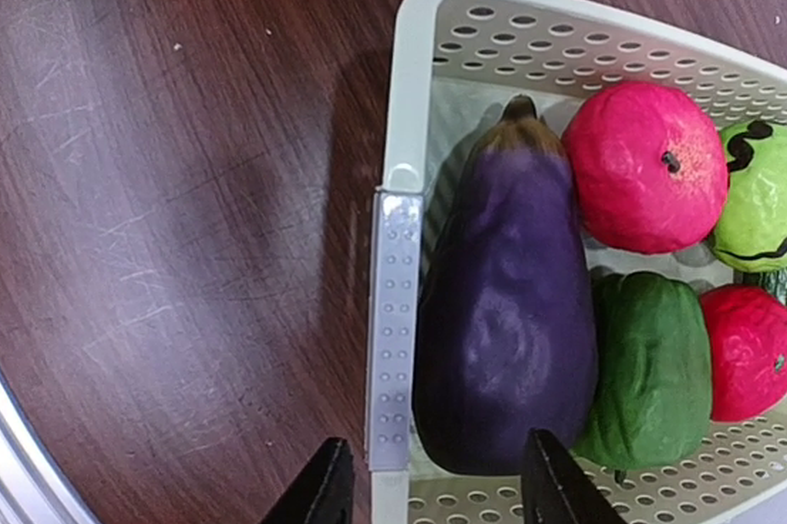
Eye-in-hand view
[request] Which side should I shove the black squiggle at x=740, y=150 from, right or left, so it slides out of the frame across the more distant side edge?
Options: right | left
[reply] right
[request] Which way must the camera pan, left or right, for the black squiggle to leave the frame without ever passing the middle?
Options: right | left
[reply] left
